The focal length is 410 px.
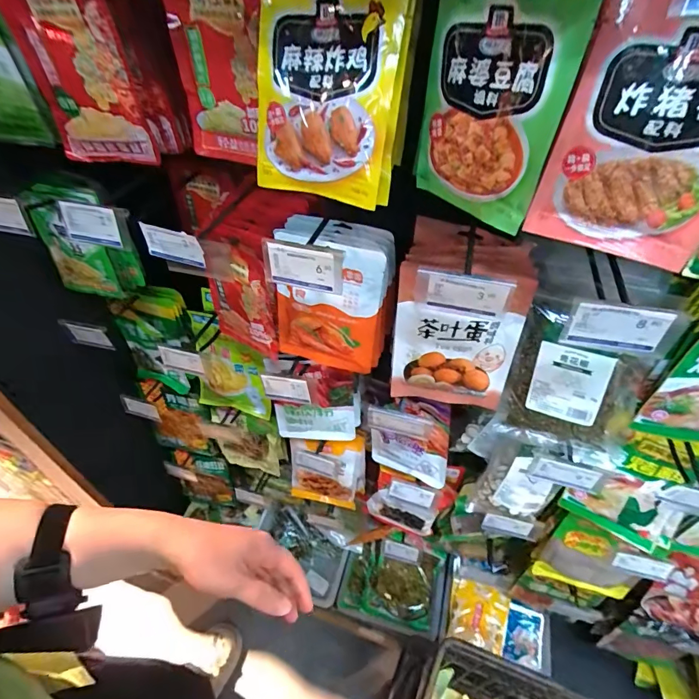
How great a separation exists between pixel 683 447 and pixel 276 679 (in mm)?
1170

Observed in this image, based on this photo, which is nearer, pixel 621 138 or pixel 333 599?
pixel 621 138

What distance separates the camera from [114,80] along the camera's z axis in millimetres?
411

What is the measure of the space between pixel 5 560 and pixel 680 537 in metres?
0.78

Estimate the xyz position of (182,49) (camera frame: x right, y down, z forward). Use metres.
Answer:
(-0.167, -0.299, 0.405)

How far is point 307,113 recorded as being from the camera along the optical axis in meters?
0.34

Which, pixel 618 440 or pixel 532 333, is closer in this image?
pixel 532 333

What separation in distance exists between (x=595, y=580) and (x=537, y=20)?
0.84 m

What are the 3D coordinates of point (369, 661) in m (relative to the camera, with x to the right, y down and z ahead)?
(0.056, 0.855, 1.113)

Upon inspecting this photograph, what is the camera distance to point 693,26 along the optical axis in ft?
0.81

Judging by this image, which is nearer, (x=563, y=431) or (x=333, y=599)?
(x=563, y=431)

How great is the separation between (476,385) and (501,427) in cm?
8.5

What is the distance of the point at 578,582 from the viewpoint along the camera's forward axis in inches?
29.38

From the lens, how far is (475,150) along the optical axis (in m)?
0.33

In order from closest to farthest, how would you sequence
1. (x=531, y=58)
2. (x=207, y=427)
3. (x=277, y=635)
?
1. (x=531, y=58)
2. (x=207, y=427)
3. (x=277, y=635)

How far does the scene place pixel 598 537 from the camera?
666 millimetres

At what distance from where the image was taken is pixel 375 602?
1016 mm

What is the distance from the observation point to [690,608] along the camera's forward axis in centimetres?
68.5

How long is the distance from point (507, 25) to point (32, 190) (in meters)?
0.58

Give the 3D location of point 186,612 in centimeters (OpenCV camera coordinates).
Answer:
(-49.0, 79.1, 121.9)

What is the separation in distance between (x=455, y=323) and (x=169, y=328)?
54.0 centimetres

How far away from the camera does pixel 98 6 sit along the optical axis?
37.3 centimetres

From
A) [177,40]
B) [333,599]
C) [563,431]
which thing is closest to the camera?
[177,40]
